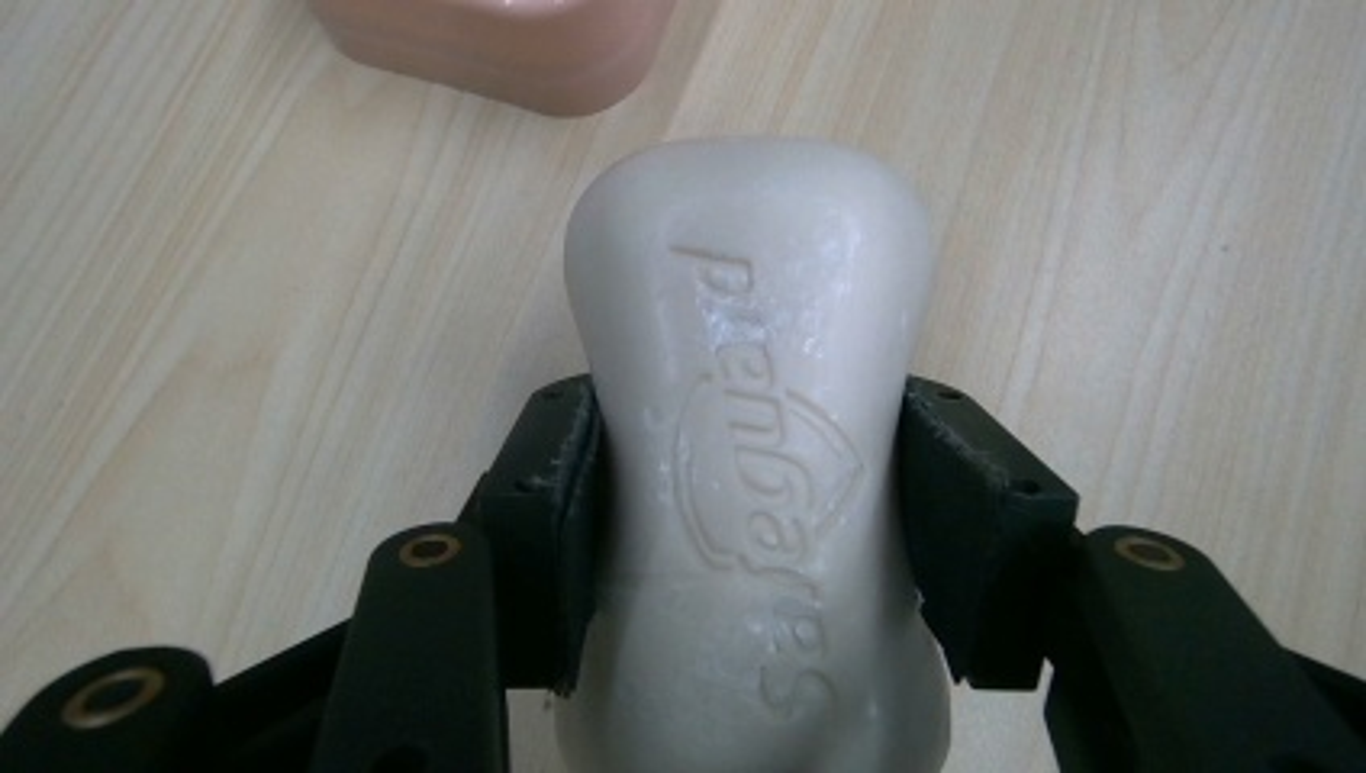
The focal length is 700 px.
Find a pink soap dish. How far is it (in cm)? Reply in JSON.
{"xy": [549, 56], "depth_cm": 14.4}
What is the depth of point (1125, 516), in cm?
14.0
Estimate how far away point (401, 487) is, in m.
0.150
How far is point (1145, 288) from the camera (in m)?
0.148
